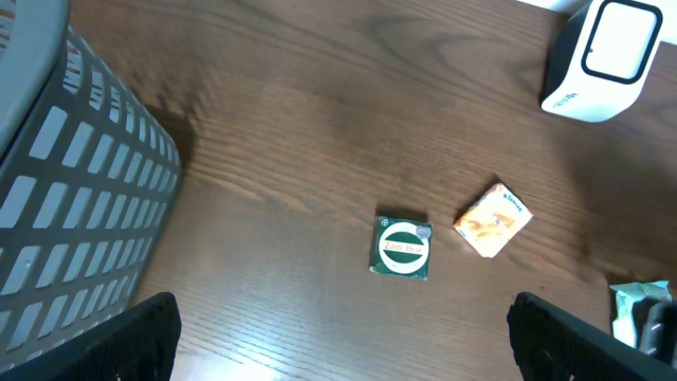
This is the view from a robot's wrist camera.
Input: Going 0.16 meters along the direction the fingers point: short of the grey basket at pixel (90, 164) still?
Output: no
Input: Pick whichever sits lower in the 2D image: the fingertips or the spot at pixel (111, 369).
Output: The spot at pixel (111, 369) is lower in the 2D image.
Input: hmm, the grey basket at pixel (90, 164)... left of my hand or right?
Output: From what I can see, left.
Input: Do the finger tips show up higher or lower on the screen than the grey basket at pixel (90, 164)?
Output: The finger tips are lower in the picture.
